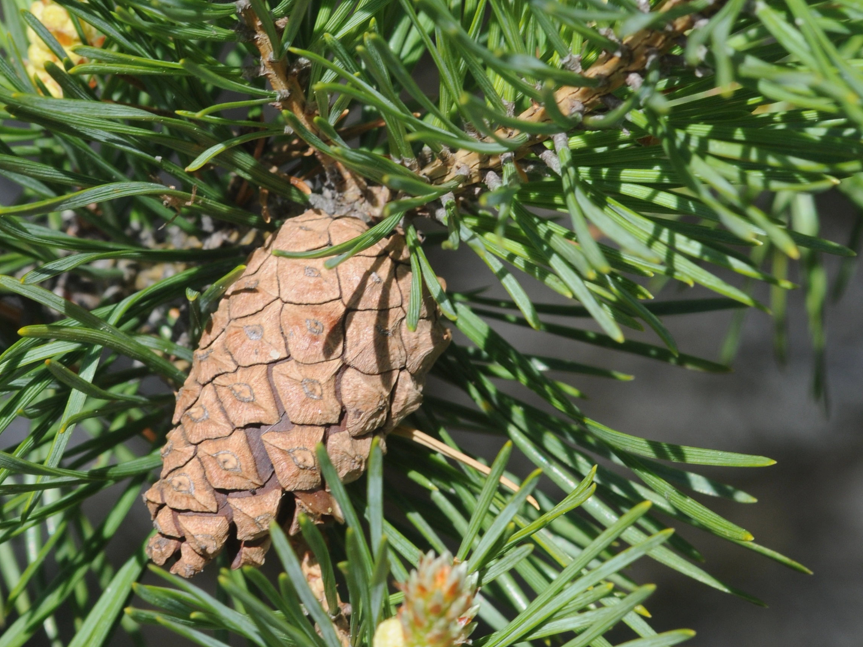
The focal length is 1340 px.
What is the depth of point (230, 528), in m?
0.153
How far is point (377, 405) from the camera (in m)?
0.152
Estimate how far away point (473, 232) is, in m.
0.154
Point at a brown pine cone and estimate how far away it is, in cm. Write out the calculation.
Position in the image: (288, 390)
Edge pixels: (172, 568), (395, 234)
Size in the image = √((395 - 172)² + (568 - 234)²) = 402 px
Physical size ≈ 4.5 cm
Distance from the camera = focal length × physical size / size in the image = 1340 × 4.5 / 402 = 15.0 cm
